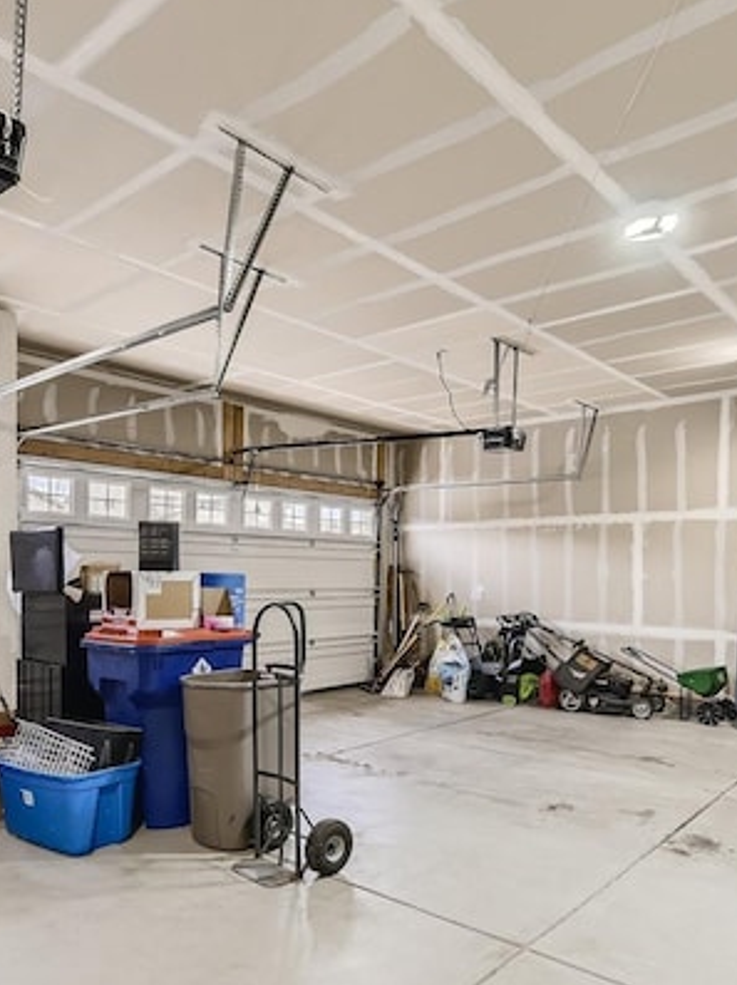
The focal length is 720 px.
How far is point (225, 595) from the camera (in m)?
4.066
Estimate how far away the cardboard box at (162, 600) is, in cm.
377.9
